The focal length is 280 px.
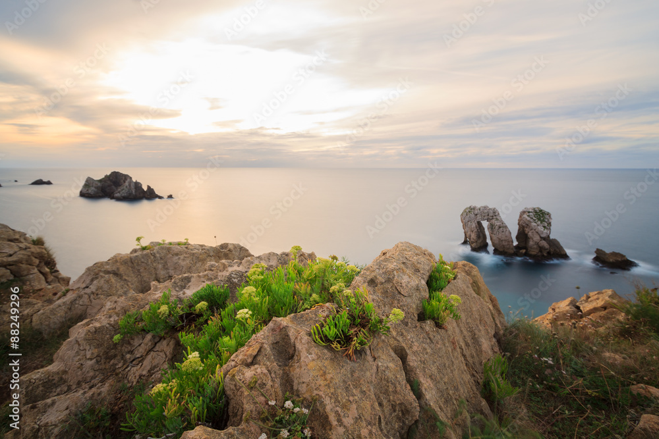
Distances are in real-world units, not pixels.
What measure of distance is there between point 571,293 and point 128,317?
3757 centimetres

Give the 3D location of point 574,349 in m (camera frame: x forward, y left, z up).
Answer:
(6.20, -5.44, -2.88)

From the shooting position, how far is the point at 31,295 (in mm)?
8461

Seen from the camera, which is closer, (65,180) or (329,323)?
(329,323)

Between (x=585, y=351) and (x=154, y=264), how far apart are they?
1153 centimetres

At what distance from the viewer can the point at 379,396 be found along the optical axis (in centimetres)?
314

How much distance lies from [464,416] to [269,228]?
128ft

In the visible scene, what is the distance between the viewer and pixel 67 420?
336 cm

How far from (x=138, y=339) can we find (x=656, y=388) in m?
8.59

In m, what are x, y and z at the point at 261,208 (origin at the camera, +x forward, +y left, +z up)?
(54.12, 13.09, 2.17)

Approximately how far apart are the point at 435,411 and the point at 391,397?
65 centimetres

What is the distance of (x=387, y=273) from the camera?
184 inches

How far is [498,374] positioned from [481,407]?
0.76m

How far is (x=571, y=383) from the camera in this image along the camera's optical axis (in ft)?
17.1

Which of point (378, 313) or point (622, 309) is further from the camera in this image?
point (622, 309)

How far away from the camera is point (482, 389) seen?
14.9ft

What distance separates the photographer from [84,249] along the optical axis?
69.4ft

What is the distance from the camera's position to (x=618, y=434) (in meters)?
4.12

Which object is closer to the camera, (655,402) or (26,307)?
(655,402)

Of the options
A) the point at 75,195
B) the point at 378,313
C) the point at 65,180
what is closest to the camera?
the point at 378,313

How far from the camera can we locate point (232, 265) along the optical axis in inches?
284

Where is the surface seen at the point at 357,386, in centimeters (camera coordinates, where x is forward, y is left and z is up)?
(303, -30, -181)

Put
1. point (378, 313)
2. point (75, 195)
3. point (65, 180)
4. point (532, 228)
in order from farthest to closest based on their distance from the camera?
point (65, 180) → point (75, 195) → point (532, 228) → point (378, 313)
